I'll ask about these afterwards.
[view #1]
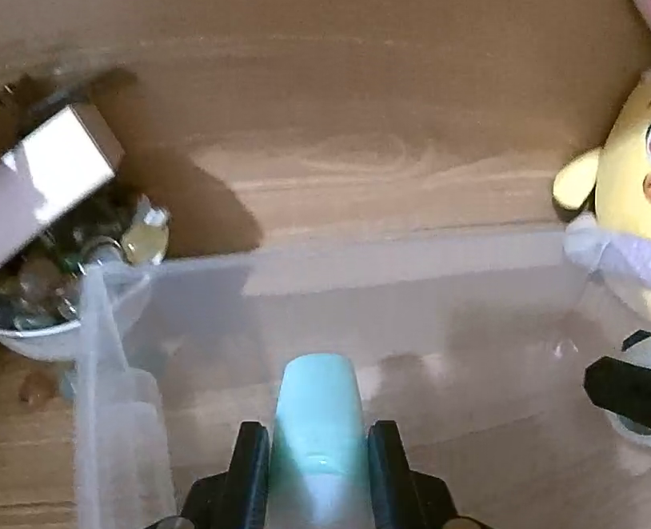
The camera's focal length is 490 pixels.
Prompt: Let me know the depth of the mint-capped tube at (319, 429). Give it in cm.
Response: 11.0 cm, roughly.

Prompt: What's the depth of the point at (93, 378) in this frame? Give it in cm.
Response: It's 12.9 cm away.

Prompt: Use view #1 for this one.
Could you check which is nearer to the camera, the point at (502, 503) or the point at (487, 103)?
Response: Pretty sure it's the point at (502, 503).

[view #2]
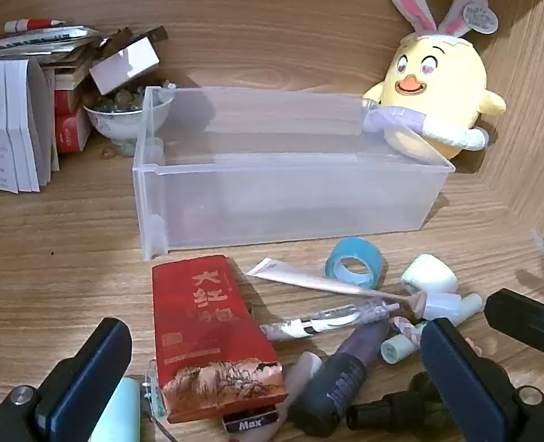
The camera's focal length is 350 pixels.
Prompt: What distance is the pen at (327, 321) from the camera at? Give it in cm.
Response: The pen at (327, 321) sits about 19.7 cm away.

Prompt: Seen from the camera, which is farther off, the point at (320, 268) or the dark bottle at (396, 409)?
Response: I think the point at (320, 268).

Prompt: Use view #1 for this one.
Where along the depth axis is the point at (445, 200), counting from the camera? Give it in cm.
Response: Around 33.5 cm.

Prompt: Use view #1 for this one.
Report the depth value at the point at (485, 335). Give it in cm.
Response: Around 25.8 cm.

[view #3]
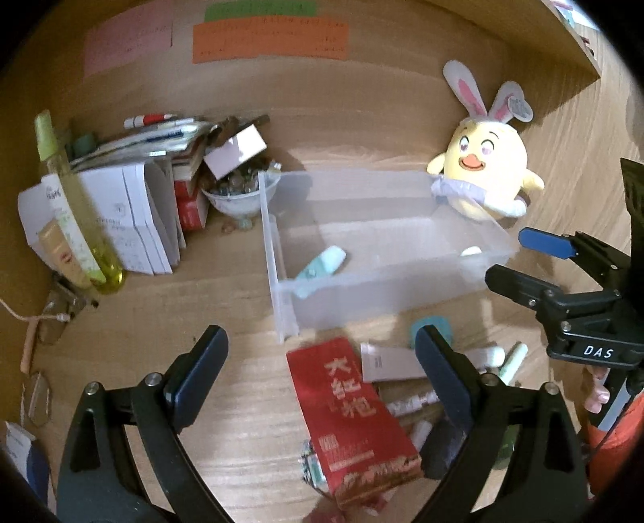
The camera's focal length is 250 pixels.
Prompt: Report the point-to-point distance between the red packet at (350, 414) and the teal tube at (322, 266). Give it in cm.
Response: Roughly 14.4 cm.

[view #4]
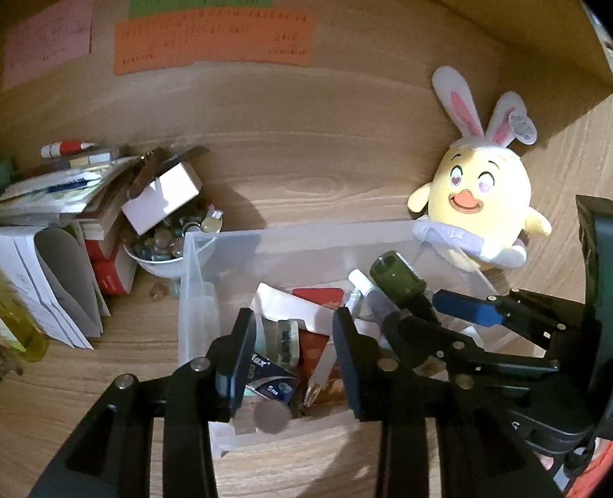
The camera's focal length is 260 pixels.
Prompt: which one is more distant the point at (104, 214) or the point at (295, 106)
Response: The point at (295, 106) is further.

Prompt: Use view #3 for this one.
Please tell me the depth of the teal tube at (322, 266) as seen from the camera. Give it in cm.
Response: About 24.4 cm from the camera.

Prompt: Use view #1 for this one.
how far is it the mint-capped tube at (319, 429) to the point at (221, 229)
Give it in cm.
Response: My estimate is 20.4 cm.

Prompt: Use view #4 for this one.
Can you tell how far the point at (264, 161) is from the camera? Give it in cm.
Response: The depth is 28.9 cm.

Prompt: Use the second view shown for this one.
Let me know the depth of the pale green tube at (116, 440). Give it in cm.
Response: Its depth is about 13.0 cm.

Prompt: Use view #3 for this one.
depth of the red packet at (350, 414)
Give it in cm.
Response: 13.9 cm from the camera.

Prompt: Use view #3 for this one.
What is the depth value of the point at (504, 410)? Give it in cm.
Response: 4.8 cm from the camera.

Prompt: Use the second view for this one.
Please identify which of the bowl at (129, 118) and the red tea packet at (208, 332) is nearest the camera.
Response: The nearer one is the red tea packet.

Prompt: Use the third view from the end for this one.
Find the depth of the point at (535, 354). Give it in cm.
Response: 20.8 cm.

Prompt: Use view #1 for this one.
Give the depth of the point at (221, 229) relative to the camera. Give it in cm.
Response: It's about 29.5 cm away.

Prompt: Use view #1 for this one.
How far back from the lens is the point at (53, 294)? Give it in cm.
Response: Roughly 17.9 cm from the viewpoint.

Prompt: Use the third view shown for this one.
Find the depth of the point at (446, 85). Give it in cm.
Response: 30.5 cm, roughly.

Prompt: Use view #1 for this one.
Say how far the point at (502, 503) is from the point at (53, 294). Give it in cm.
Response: About 21.2 cm apart.

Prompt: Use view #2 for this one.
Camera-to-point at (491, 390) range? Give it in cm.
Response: About 6.3 cm from the camera.

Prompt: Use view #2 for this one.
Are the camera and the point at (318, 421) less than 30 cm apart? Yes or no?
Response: Yes

